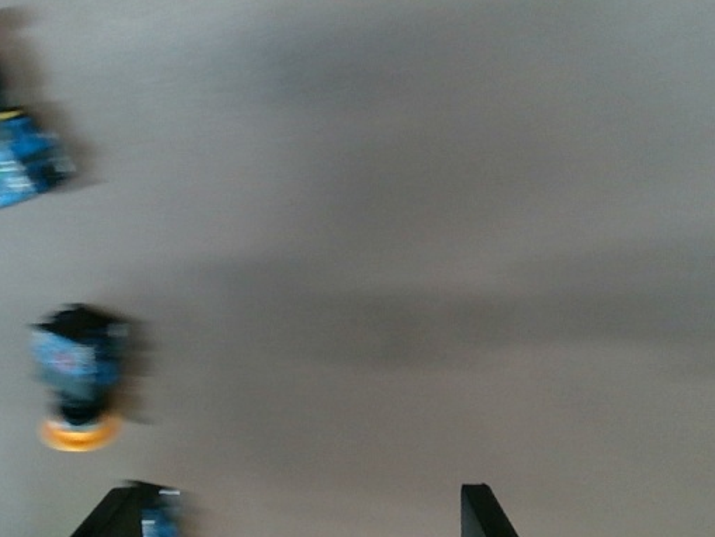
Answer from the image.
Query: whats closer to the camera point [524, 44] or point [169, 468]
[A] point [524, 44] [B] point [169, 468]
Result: [A]
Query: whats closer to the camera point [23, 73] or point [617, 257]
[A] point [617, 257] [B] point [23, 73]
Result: [A]
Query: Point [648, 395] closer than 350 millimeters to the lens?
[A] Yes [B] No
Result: [A]
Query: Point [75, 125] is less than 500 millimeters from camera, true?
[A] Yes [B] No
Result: [A]
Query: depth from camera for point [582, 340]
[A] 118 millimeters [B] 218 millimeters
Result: [B]
